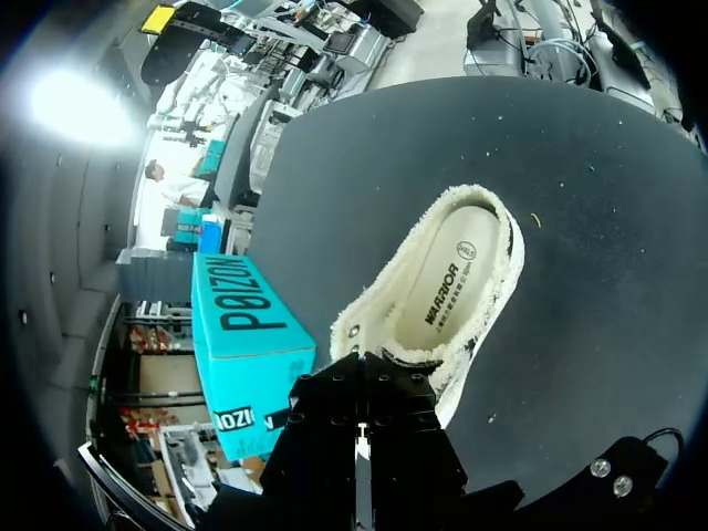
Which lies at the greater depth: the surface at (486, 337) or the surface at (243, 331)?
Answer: The surface at (243, 331).
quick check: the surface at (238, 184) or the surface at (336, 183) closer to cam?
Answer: The surface at (336, 183).
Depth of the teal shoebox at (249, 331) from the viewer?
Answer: 11.6 inches.
